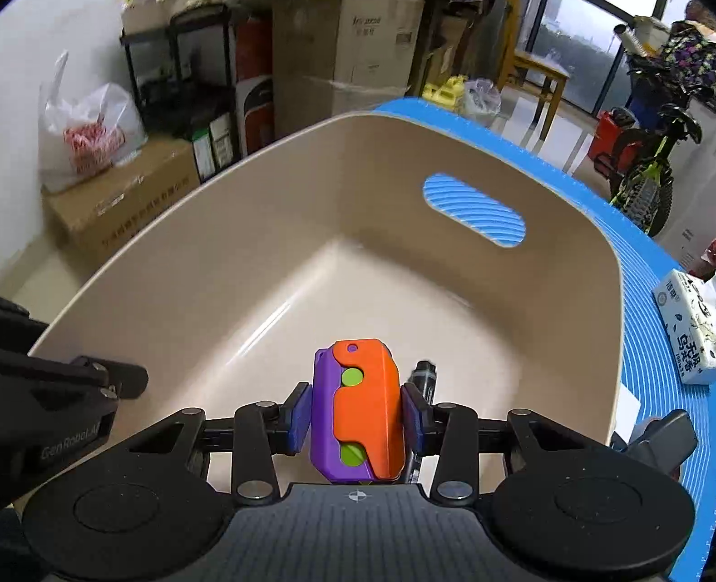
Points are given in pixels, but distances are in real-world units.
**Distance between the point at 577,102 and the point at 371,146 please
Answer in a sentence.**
Measured in 3D, the distance from the point at 577,102 to the point at 371,146 is 126.3in.

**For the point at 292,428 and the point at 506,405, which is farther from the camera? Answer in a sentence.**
Comparing the point at 506,405 and the point at 292,428, the more distant object is the point at 506,405.

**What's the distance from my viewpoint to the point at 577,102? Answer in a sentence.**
The picture puts the point at 577,102 at a depth of 87.5in.

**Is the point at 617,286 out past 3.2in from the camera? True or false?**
true

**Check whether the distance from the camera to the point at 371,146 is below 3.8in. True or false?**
false

